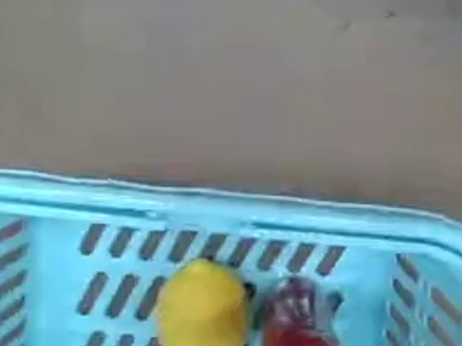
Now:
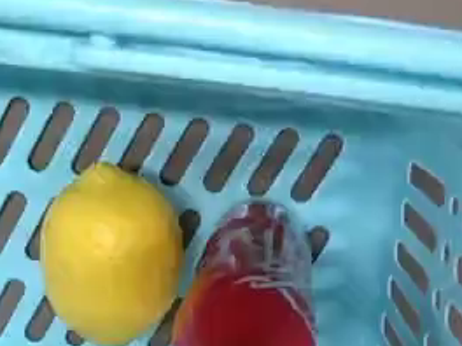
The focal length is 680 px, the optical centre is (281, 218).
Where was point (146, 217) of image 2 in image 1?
[229, 292]
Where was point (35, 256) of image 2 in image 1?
[144, 317]
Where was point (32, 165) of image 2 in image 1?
[141, 257]
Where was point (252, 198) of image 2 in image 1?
[290, 274]
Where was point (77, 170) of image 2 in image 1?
[173, 259]
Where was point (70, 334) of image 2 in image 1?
out of view
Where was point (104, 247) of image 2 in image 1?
[204, 312]
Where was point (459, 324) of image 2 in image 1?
out of view
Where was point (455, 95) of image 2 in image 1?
[419, 247]
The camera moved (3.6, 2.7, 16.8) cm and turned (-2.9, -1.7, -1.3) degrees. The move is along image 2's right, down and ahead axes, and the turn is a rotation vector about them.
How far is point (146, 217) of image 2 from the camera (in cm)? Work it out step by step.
Match in image 1: (229, 292)
Lens distortion: small
Without the rotation = (229, 292) rotated by (2.9, 1.7, 1.3) degrees = (248, 256)
Disparity in x = 248 − 146 = 102 px
Pixels from centre = 248 − 281 = -33 px
Depth = (focal length × move right − pixels from centre × move ahead) ÷ disparity = (680 × 3.6 − (-33) × 16.8) ÷ 102 = (2448 − (-554.4)) ÷ 102 = 3002.4 ÷ 102 = 29.4 cm
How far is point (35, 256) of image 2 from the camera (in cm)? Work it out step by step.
Match in image 1: (144, 317)
Lens distortion: small
Without the rotation = (144, 317) rotated by (2.9, 1.7, 1.3) degrees = (164, 279)
Disparity in x = 164 − 35 = 129 px
Pixels from centre = 164 − 281 = -117 px
Depth = (focal length × move right − pixels from centre × move ahead) ÷ disparity = (680 × 3.6 − (-117) × 16.8) ÷ 129 = (2448 − (-1965.6)) ÷ 129 = 4413.6 ÷ 129 = 34.2 cm
